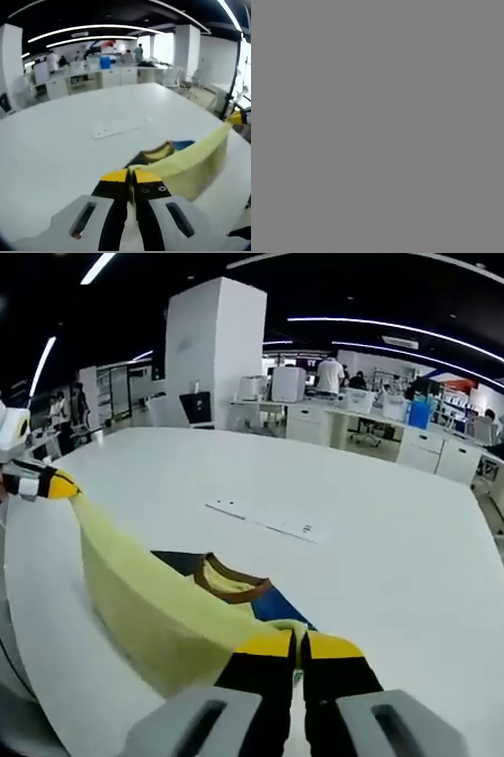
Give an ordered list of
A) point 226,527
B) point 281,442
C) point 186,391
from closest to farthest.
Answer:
point 226,527 → point 281,442 → point 186,391

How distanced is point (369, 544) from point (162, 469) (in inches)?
28.10

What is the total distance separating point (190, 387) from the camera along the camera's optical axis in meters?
2.685

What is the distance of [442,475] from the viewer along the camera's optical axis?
64.14 inches

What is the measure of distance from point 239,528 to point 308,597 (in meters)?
0.216

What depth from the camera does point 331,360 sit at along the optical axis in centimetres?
356.9

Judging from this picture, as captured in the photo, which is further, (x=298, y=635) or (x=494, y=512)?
(x=494, y=512)

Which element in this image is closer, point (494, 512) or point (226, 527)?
point (226, 527)

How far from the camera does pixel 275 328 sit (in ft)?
15.581

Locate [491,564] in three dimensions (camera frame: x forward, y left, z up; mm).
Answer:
(310, -529, -127)

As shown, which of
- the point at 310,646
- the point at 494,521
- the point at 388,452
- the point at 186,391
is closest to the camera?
the point at 310,646

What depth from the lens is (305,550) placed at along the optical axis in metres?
0.421

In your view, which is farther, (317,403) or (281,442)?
(317,403)

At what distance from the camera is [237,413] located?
2.973m

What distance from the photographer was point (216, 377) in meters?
2.531

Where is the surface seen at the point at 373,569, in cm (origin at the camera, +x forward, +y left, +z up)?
(36.2, -20.9, -11.1)

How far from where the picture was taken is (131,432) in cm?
154.9

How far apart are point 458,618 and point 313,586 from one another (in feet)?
0.846

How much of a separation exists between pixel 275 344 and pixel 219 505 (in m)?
7.057

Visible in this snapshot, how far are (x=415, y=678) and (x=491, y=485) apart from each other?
12.204 ft

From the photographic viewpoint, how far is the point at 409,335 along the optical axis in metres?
3.586

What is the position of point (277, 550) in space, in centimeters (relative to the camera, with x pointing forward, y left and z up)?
(42.4, -4.6, -8.4)

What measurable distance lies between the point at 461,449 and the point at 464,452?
0.109 ft
